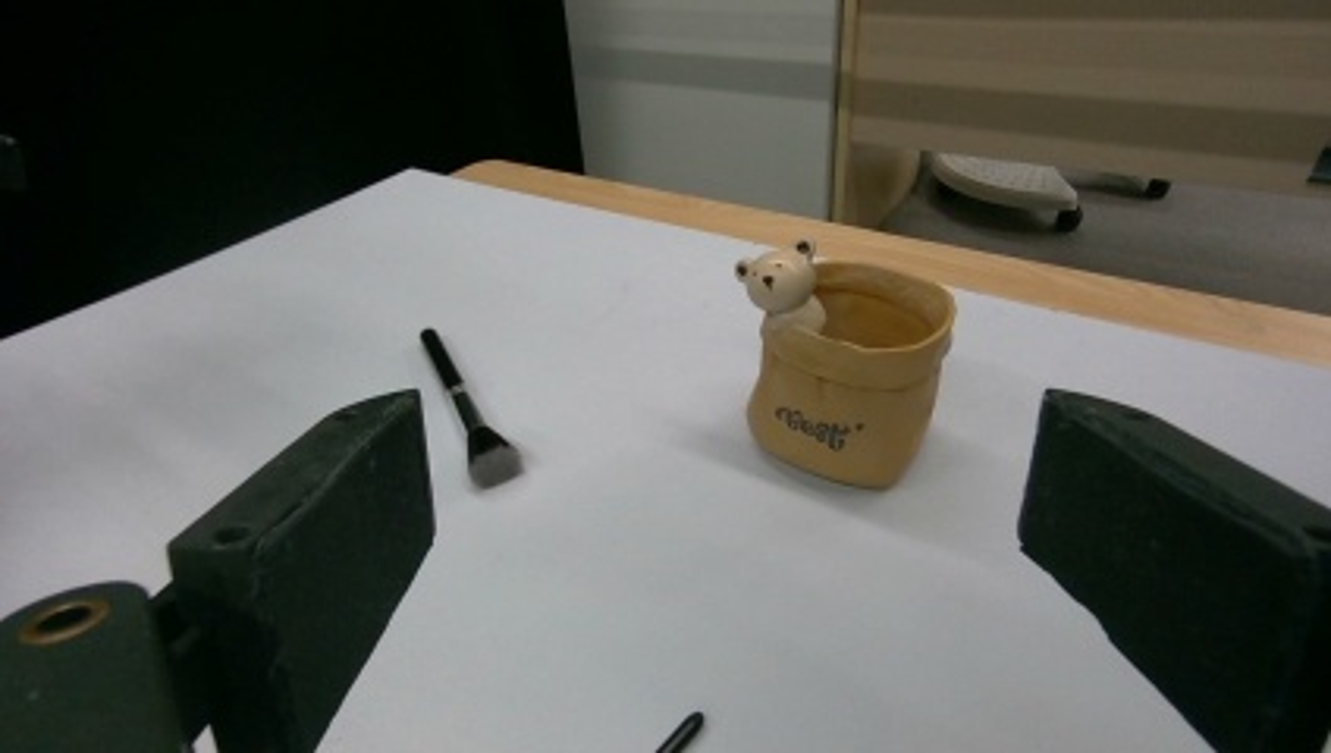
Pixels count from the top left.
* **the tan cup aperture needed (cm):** 7.1
